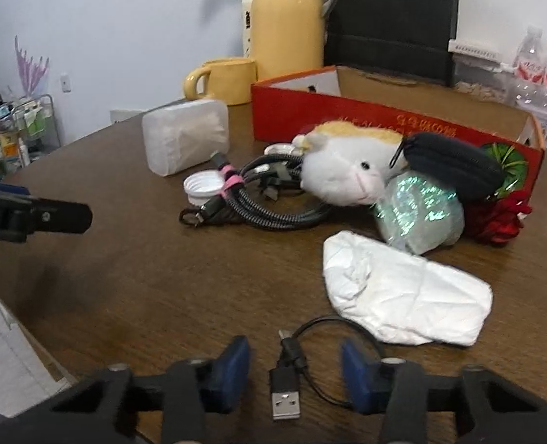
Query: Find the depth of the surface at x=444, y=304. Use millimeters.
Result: 187
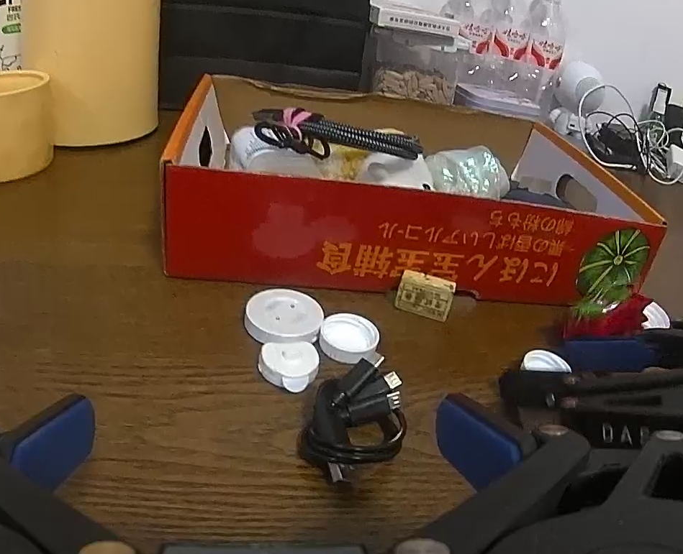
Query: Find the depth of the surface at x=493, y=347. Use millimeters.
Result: 295
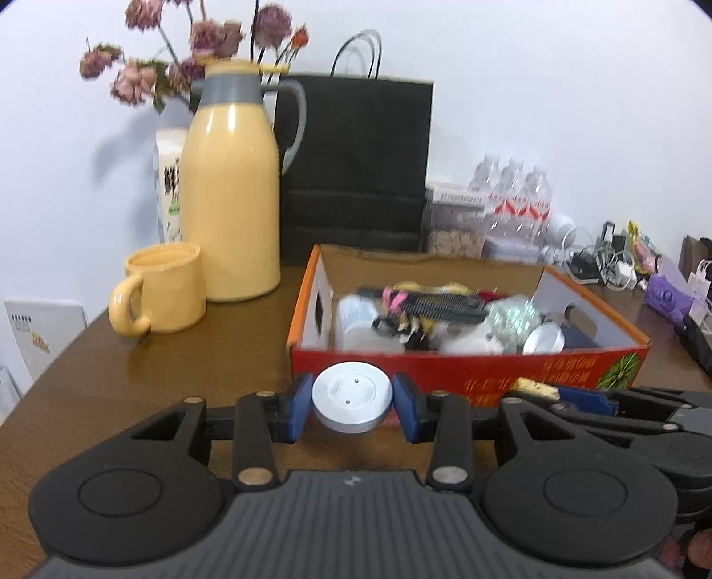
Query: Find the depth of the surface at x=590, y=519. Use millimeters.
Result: 38
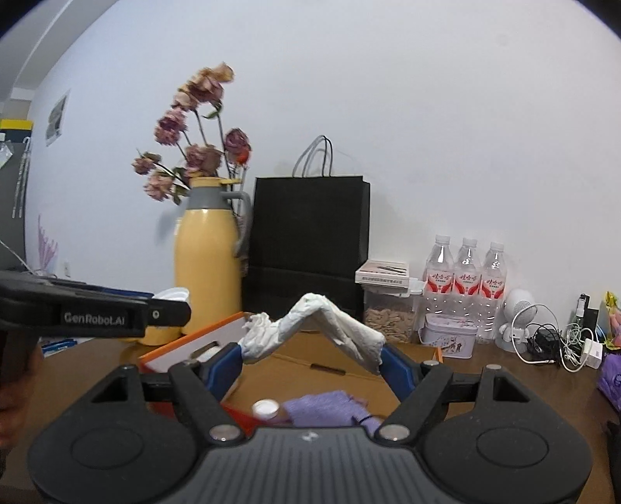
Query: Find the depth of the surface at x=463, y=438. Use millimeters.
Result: 49
